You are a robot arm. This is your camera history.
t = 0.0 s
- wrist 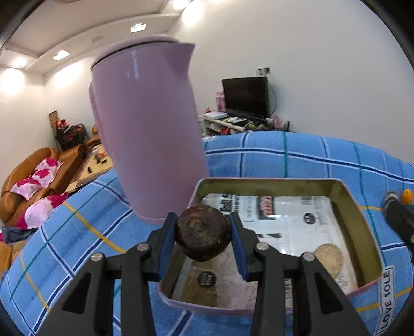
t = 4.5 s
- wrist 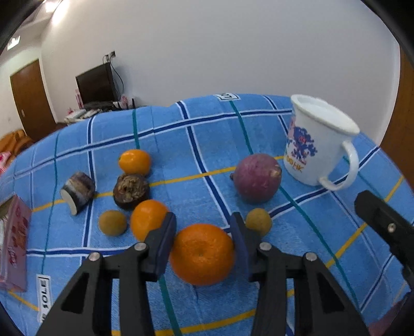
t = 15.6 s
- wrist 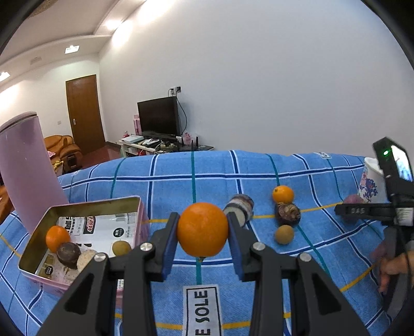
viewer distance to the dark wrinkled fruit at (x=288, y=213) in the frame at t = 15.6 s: 0.20 m
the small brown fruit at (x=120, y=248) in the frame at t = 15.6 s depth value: 0.16 m
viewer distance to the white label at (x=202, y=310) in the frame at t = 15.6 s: 0.11 m
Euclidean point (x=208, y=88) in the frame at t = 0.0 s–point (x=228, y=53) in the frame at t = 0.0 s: 0.88 m
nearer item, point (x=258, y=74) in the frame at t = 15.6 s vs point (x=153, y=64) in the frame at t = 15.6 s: point (x=258, y=74) in the frame at t = 15.6 s
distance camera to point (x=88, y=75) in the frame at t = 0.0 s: 2.53 m
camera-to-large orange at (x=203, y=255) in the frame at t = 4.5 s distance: 0.09 m
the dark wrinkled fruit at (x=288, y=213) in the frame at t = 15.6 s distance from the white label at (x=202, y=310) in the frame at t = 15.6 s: 0.17 m
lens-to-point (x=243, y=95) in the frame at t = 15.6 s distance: 1.19 m
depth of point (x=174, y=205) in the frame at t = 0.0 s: 0.20 m
